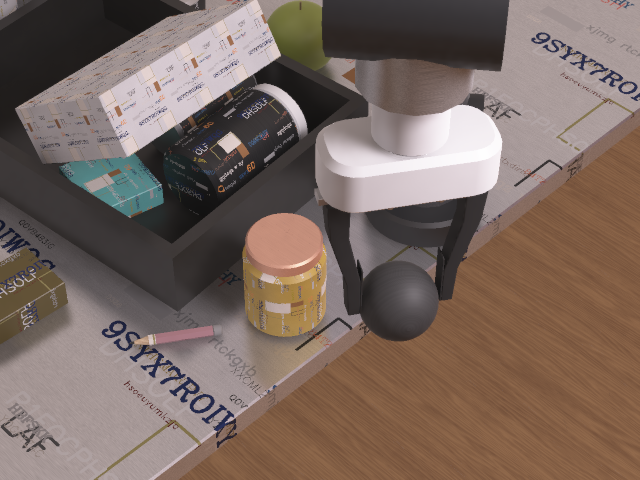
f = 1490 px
[request] Tell me how far into the scene point (522, 75) sits, measured from the camera. (in m)
[reply] ~1.71 meters
[request] For this image, is the box near (117, 183) less than 3 meters away from the camera? True or false?
[reply] true
[request] With the ball near (399, 301) as zero, what's the depth of the pencil near (180, 335)? (in m)
[reply] ~0.41 meters
[request] Estimate how far from the lens the jar near (284, 275) is. (in m)
[reply] ~1.37 meters
